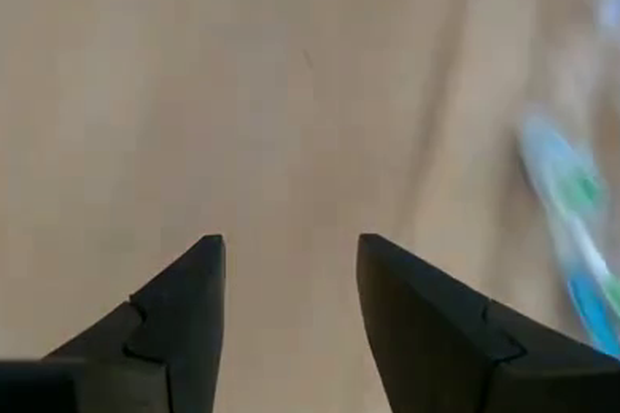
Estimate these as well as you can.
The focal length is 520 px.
- how far to the toothbrush at [560, 167] from the fingertips
In millimeters, please.
- approx. 190 mm
